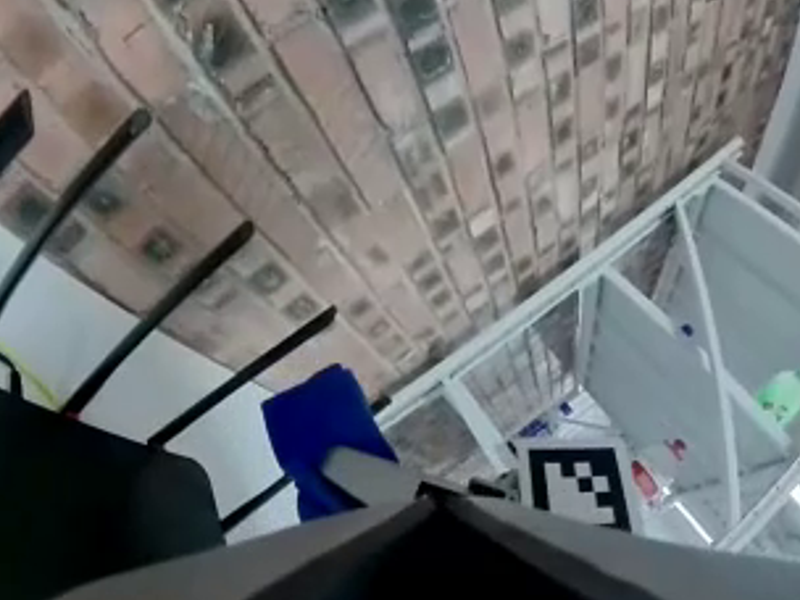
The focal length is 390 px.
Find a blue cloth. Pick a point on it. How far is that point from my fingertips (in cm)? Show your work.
Where the fingertips would meet: pixel (467, 476), depth ≈ 11.0 cm
Blue cloth: pixel (317, 419), depth ≈ 25.8 cm
Forward = object depth − fingertip depth = 25.8 − 11.0 = 14.8 cm
Right of the fingertips ≈ -9.2 cm
Down from the fingertips ≈ 3.2 cm
Distance = √(forward² + right² + down²) = √(14.8² + (-9.2)² + 3.2²) = 17.7 cm
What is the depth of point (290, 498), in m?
0.50
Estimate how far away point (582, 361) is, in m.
1.41
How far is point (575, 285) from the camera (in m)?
0.88
